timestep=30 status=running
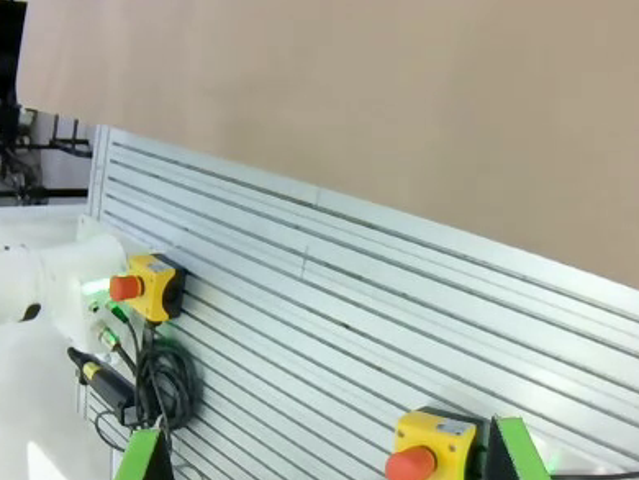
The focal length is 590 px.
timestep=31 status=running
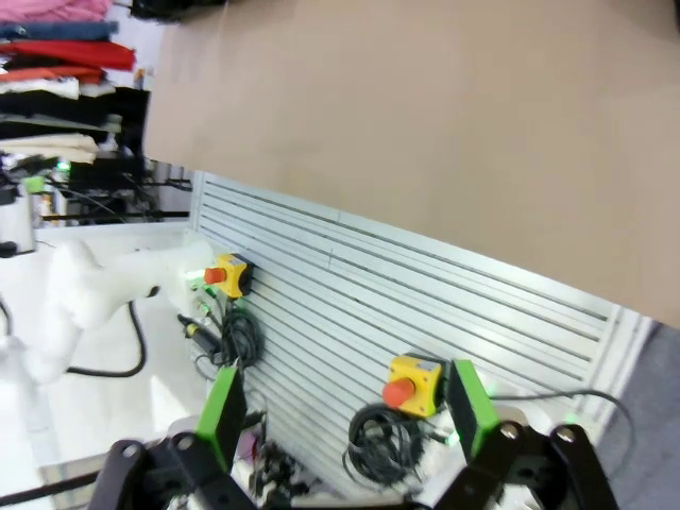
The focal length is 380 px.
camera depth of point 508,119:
35.9 cm
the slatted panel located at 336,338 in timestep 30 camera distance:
69.0 cm
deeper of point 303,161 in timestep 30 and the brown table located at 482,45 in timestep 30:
Point 303,161 in timestep 30
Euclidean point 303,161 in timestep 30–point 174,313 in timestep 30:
43.6 cm
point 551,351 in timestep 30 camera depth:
52.3 cm
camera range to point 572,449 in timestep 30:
50.9 cm
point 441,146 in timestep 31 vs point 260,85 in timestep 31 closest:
Point 441,146 in timestep 31
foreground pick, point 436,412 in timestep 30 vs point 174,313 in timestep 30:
Point 436,412 in timestep 30
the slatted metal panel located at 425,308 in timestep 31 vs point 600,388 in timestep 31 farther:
The slatted metal panel located at 425,308 in timestep 31
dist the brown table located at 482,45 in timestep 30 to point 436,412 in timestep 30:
37.9 cm
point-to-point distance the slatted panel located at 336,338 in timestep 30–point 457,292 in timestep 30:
17.1 cm
